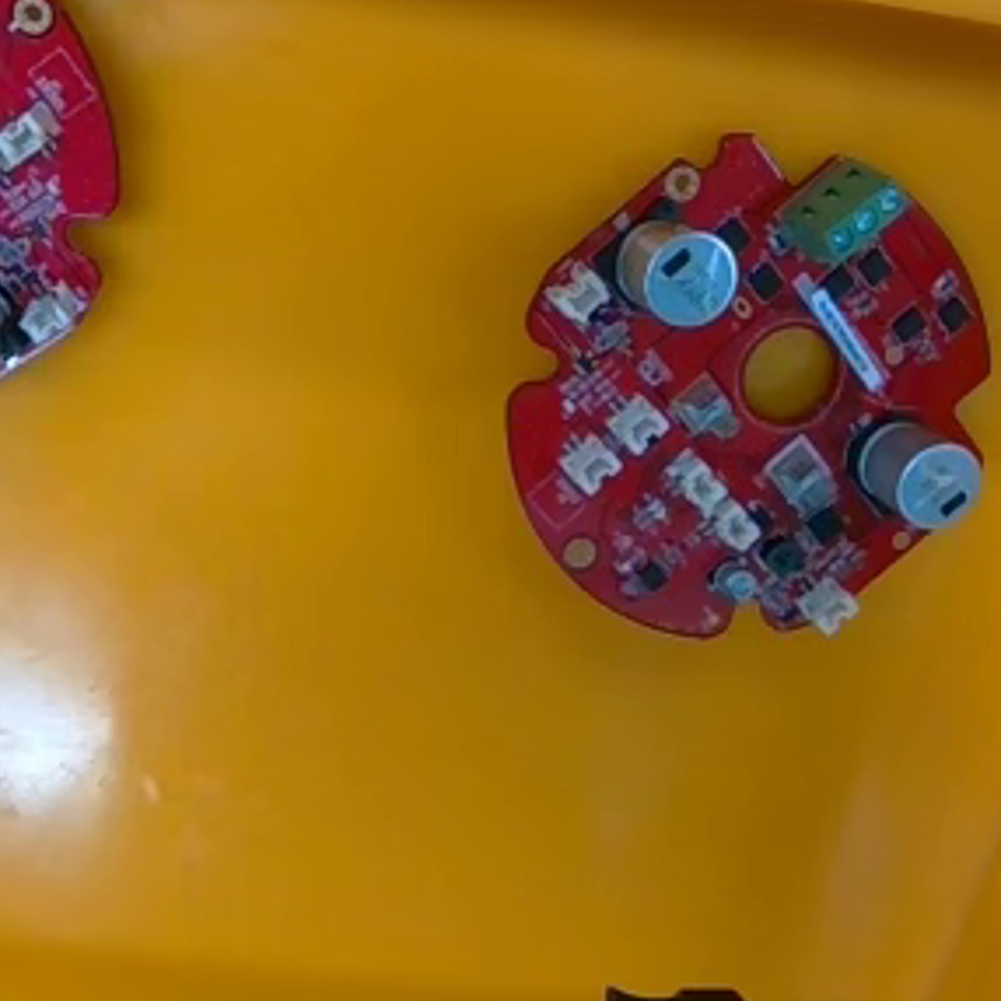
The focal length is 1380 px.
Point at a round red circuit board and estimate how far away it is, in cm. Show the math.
Pixel: (652, 474)
Endpoints: (565, 569), (933, 225)
Span in pixels = √((933 - 565)² + (569 - 225)²) = 504 px
Real span ≈ 9.0 cm
Depth = focal length · real span / span in pixels = 1380 · 9.0 / 504 = 24.6 cm
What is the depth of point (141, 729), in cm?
28.8
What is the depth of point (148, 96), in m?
0.24
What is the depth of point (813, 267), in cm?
24.4
